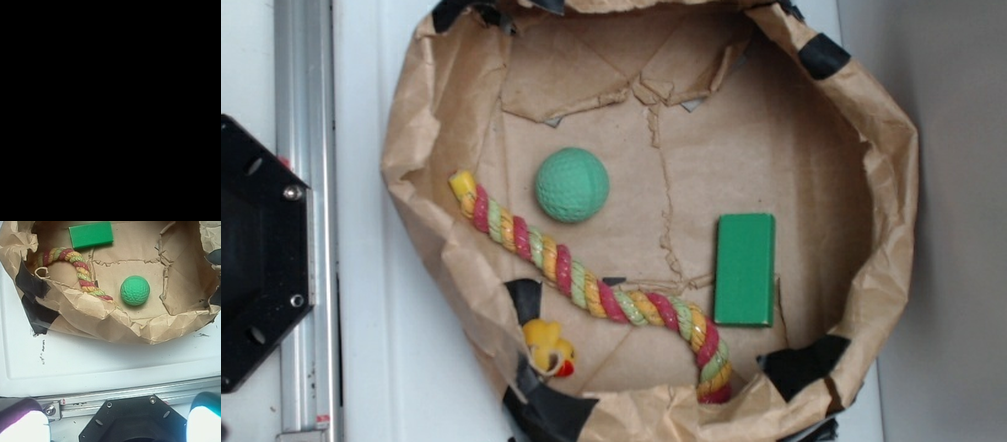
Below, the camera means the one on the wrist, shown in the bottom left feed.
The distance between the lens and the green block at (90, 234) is 11.3 inches.
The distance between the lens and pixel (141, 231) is 12.0 inches.
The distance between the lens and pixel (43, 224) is 12.0 inches.
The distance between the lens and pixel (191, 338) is 11.2 inches.
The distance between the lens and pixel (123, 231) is 12.0 inches.
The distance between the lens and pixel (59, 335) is 11.4 inches.
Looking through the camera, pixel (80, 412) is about 10.8 inches away.
